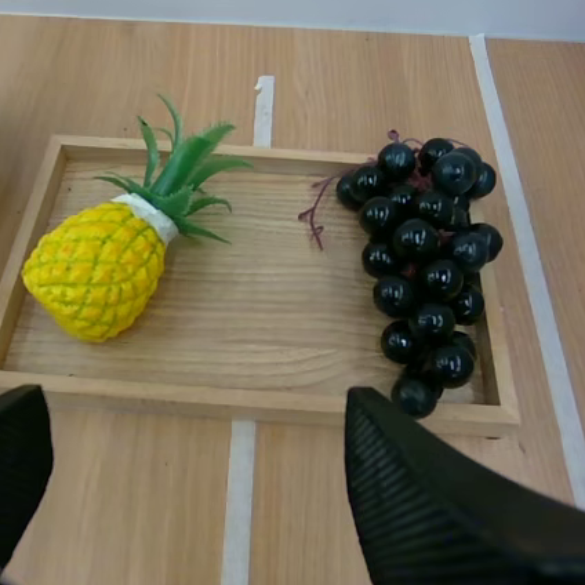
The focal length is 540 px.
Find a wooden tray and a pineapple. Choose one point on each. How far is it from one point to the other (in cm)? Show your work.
Wooden tray: at (258, 327), depth ~ 28.6 cm
Pineapple: at (93, 272), depth ~ 23.9 cm
Offset across the image ~ 8.0 cm
Depth offset = 28.6 - 23.9 = 4.7 cm
Total distance = sqrt(offset across the image**2 + depth offset**2) = sqrt(8.0**2 + 4.7**2) = 9.3 cm
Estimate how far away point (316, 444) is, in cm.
26.3
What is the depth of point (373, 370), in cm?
27.5
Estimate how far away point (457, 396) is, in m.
0.265
